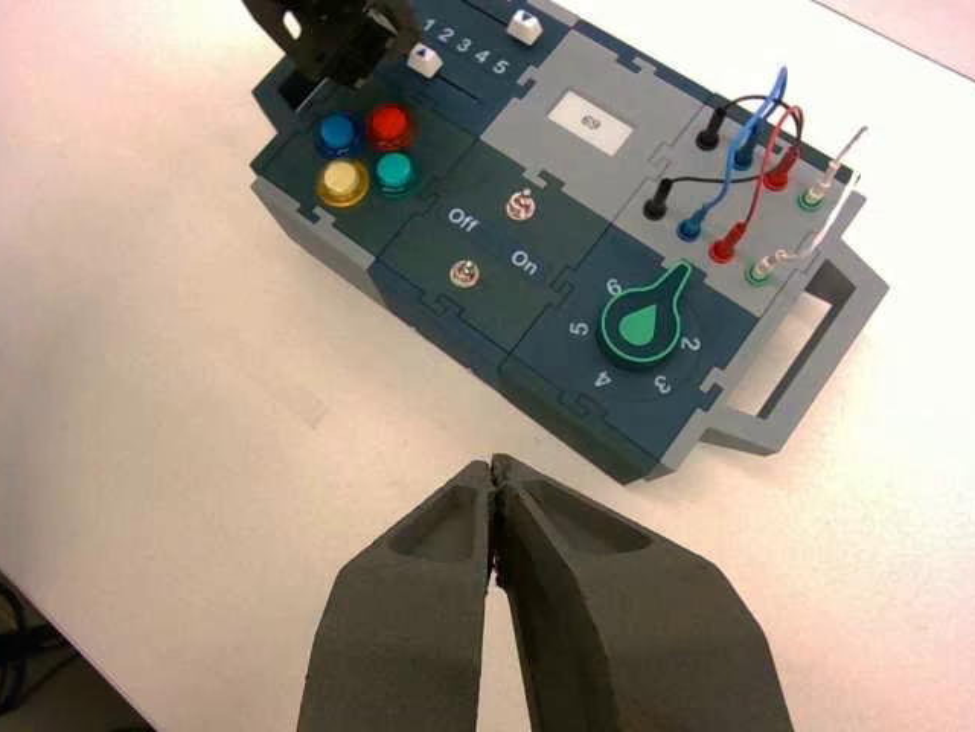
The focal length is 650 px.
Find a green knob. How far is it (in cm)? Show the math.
Position in the image: (640, 324)
Edges: (605, 305), (680, 319)
Span in pixels = √((680 - 605)² + (319 - 305)²) = 76 px
Physical span ≈ 4.0 cm
Depth = focal length · physical span / span in pixels = 650 · 4.0 / 76 = 34.2 cm
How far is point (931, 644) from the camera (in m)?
0.389
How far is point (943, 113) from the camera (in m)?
0.470
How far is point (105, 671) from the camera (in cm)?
43.5
